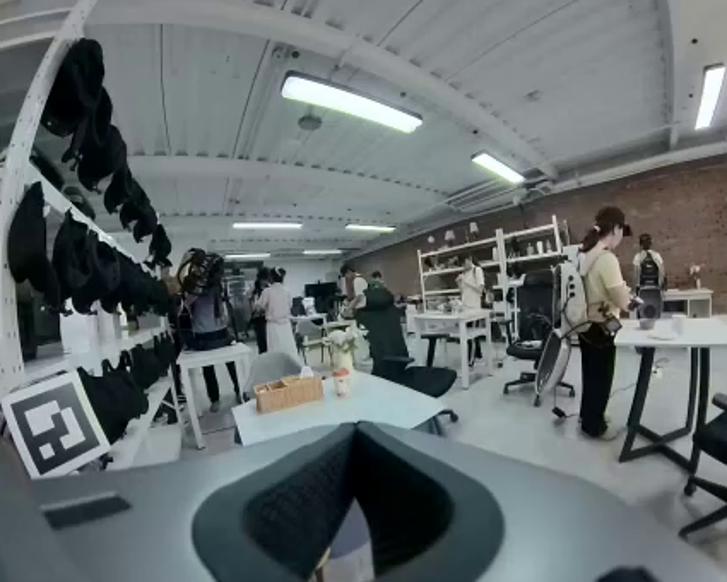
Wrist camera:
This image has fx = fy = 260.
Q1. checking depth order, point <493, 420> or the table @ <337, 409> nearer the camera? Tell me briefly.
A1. The table @ <337, 409>, by the look of it.

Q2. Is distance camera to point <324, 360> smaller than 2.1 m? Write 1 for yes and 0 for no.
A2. 0

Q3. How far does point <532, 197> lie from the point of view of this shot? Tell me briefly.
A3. Roughly 3.93 m from the viewpoint.

